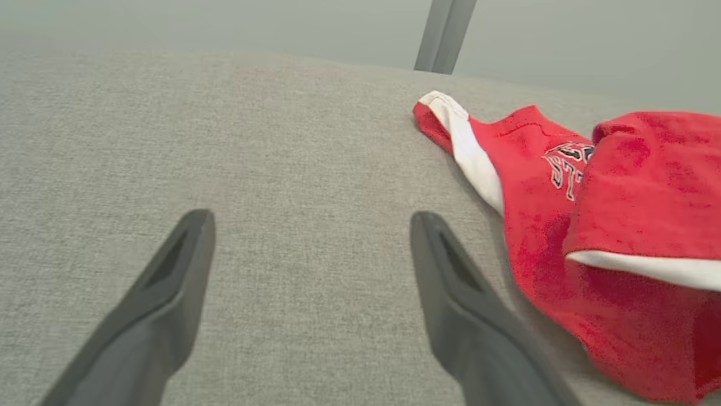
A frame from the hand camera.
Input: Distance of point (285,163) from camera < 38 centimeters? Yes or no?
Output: yes
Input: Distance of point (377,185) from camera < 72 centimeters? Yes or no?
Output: yes
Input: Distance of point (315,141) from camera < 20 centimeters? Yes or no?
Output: no
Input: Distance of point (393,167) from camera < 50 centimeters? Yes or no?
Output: yes
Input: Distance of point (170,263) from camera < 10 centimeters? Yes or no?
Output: yes
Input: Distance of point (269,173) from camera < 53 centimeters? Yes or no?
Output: yes
